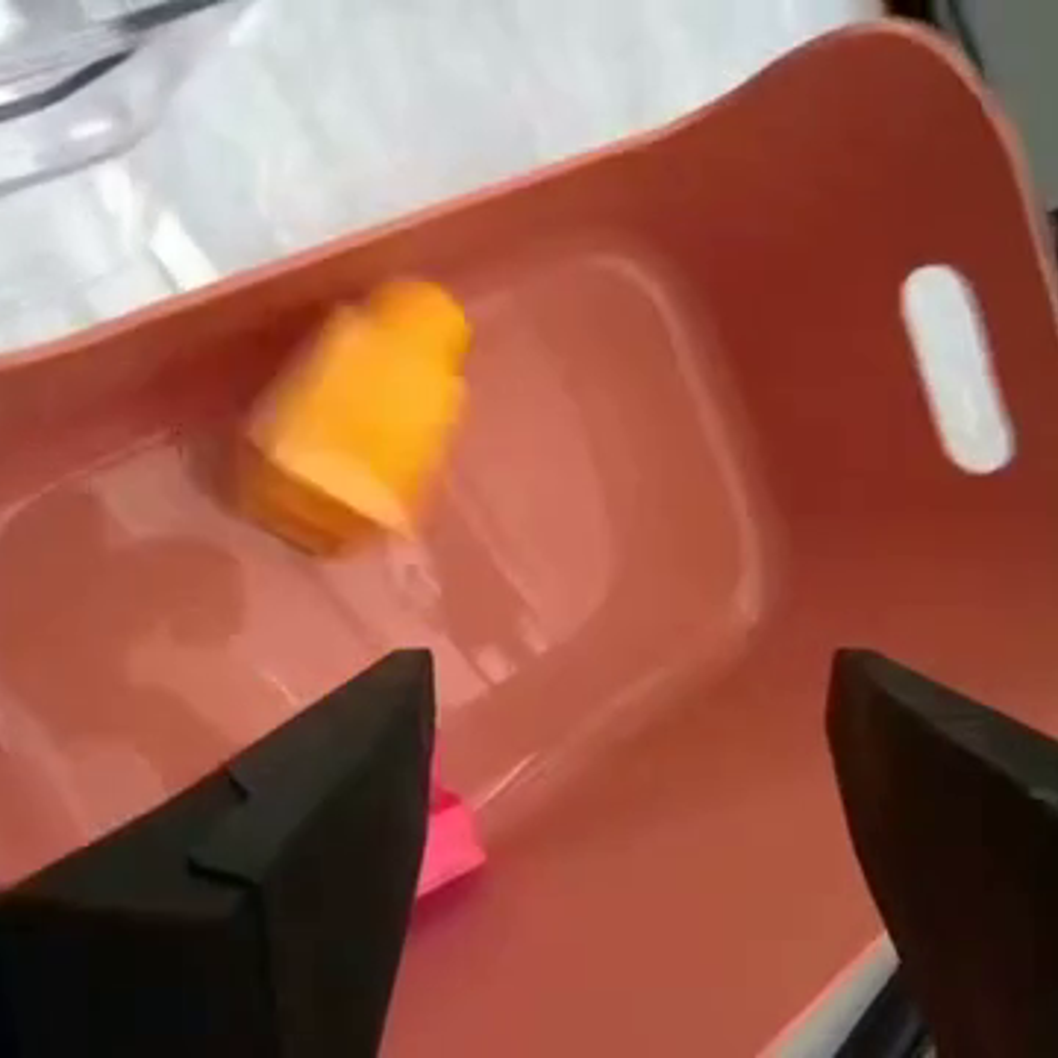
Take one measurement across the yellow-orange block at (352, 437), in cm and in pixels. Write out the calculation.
Physical span ~ 7.9 cm
Edges: (288, 542), (443, 289)
Apparent span = sqrt((443 - 288)**2 + (542 - 289)**2) = 297 px
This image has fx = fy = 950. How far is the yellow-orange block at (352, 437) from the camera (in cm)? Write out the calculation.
Distance from the camera = focal length * physical span / apparent span = 950 * 7.9 / 297 = 25.3 cm
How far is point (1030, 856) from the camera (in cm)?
7.4
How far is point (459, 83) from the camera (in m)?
0.289
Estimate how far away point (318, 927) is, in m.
0.066
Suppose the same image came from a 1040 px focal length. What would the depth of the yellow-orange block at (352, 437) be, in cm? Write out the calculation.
Distance from the camera = focal length * physical span / apparent span = 1040 * 7.9 / 297 = 27.7 cm
